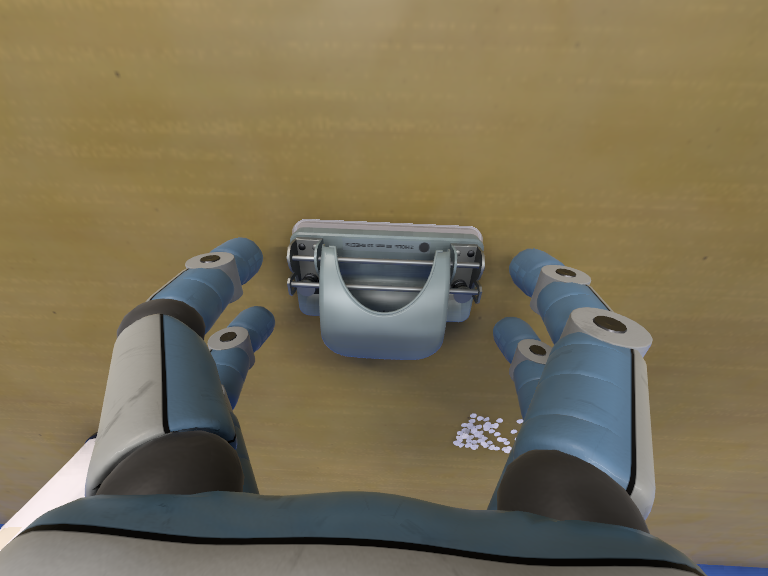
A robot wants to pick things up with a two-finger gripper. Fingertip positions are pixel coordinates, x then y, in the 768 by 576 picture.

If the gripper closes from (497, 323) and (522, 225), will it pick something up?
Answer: No

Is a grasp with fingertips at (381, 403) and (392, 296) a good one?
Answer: No

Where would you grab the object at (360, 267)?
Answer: [[449, 323], [462, 225]]

